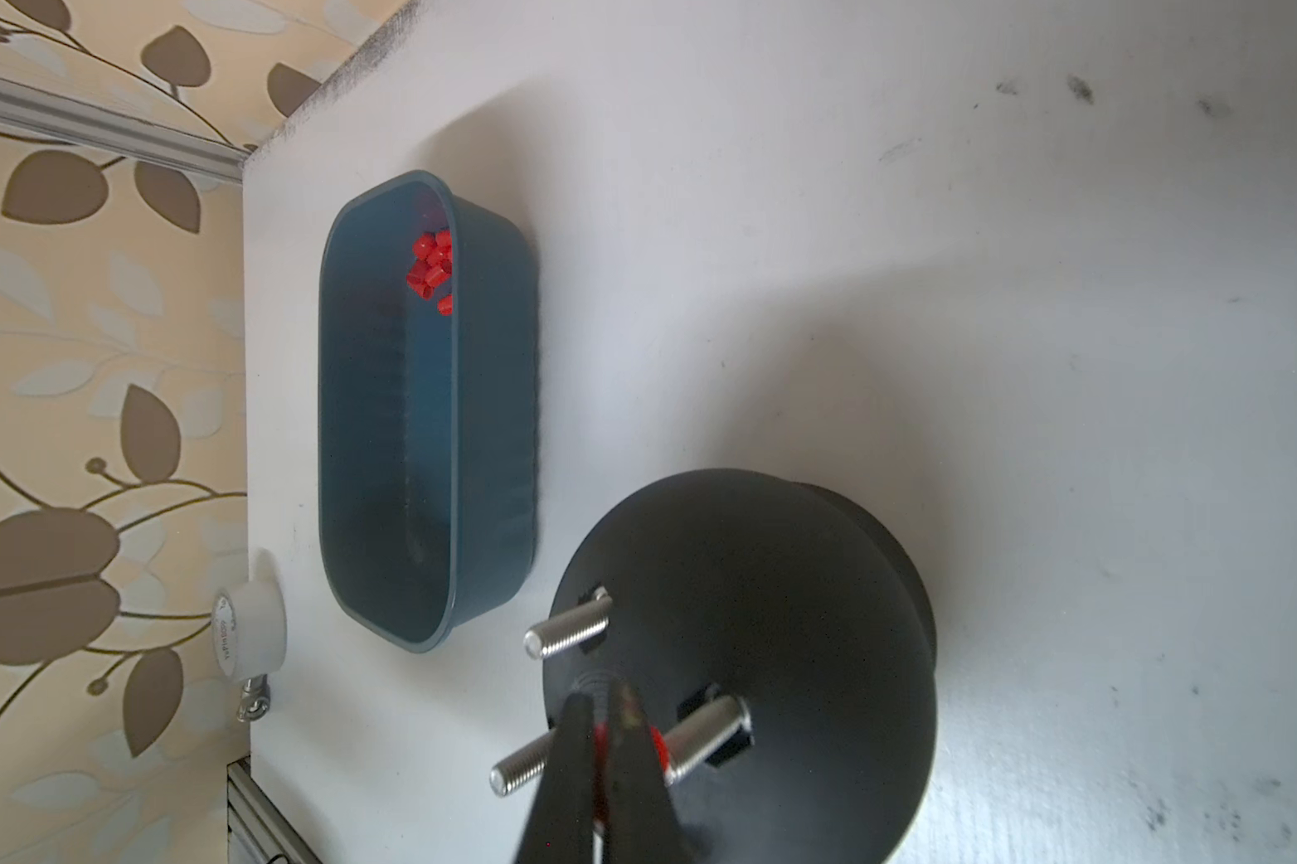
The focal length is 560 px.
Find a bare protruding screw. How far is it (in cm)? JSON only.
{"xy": [575, 626], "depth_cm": 15.0}
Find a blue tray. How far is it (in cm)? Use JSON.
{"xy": [425, 381], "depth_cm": 41.6}
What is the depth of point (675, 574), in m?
0.150
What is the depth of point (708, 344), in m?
0.259
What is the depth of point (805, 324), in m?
0.228
